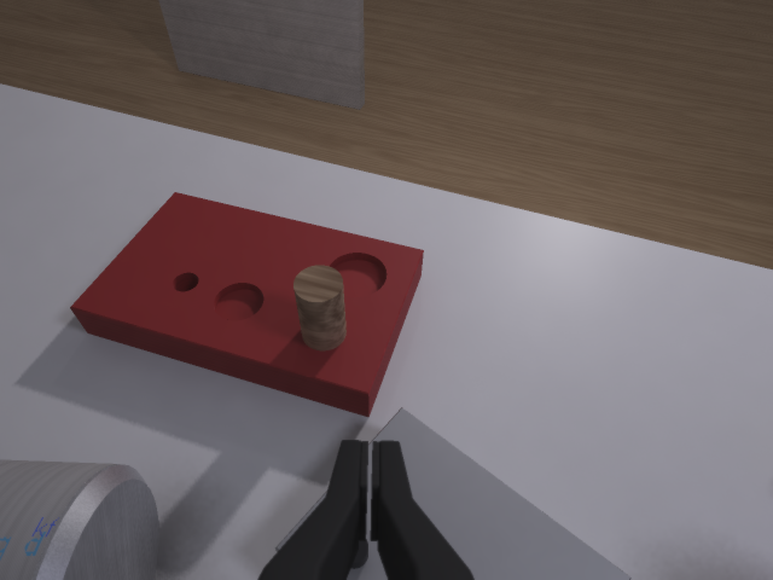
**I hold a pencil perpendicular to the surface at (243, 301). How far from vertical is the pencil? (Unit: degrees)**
0

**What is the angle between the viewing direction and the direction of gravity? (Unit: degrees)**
41

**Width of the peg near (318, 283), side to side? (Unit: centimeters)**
1.9

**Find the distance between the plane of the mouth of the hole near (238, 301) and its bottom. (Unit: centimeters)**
0.5

